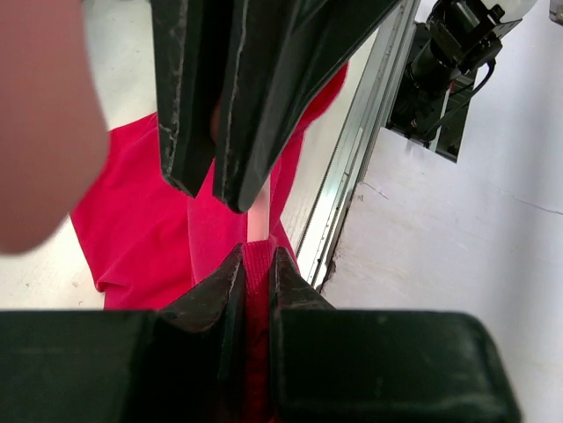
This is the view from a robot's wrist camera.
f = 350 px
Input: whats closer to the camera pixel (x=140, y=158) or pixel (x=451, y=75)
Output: pixel (x=140, y=158)
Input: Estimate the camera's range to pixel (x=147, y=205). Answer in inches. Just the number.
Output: 14.8
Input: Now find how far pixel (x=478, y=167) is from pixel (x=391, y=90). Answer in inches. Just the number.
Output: 6.6
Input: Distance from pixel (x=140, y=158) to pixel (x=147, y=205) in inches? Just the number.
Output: 2.2
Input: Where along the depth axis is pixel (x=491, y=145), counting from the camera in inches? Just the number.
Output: 20.0
